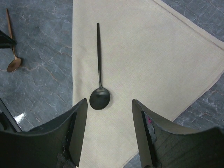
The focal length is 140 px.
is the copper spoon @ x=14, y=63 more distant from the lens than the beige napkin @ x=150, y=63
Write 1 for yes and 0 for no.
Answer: 1
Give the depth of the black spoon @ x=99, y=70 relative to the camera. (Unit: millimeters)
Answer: Depth: 325 millimeters.
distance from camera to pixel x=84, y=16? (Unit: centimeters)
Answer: Around 34.3 centimeters.
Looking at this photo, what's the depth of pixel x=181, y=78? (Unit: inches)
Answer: Depth: 11.0 inches.
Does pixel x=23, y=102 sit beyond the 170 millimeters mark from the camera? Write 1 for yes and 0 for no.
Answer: 1
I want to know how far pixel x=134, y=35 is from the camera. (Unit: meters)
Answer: It's 0.308 meters away.
